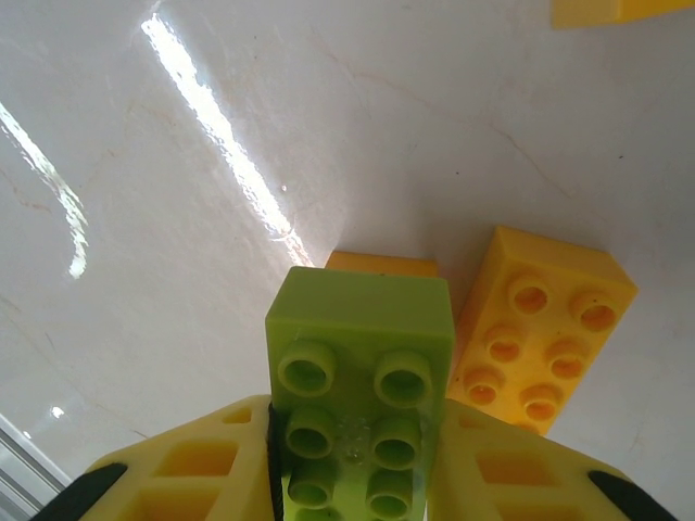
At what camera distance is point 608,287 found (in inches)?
3.97

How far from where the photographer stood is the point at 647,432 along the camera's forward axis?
0.141 metres

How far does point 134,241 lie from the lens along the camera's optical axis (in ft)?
0.464

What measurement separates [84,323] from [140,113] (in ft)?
0.299

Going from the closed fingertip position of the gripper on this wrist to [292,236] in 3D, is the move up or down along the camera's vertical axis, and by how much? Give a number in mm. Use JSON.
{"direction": "up", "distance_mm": 41}

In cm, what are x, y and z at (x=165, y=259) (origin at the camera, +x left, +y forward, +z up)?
(6.0, 14.3, 0.0)

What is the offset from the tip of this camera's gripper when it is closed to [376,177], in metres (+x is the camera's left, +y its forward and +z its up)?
(-0.007, 0.023, 0.056)

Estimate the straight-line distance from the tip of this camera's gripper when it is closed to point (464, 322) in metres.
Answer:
0.048

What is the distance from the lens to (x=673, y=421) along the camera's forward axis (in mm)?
137

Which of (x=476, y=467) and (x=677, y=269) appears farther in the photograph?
(x=677, y=269)

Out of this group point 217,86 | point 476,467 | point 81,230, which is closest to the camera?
point 476,467

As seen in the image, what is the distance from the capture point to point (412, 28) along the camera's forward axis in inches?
3.87

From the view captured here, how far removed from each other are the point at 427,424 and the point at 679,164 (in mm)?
88

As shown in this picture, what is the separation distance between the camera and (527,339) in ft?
0.359

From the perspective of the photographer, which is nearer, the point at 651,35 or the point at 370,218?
the point at 651,35

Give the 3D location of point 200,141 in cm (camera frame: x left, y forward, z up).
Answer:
(4.1, 12.1, 3.4)

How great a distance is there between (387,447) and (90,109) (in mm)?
121

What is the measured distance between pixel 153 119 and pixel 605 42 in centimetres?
11.5

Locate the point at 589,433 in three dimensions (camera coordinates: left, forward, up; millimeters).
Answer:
(-84, 145, -60)

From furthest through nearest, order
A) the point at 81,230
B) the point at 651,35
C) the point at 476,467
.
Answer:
the point at 81,230 → the point at 651,35 → the point at 476,467

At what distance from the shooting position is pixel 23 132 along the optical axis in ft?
0.425

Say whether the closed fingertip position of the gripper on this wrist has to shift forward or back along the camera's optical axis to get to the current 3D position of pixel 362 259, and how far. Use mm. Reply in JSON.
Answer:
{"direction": "forward", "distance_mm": 31}

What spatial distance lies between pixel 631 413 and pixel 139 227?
0.564 ft

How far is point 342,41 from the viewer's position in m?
0.102

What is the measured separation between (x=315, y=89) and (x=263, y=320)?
0.256ft

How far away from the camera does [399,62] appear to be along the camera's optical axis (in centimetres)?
10.2

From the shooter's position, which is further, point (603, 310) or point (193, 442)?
point (603, 310)
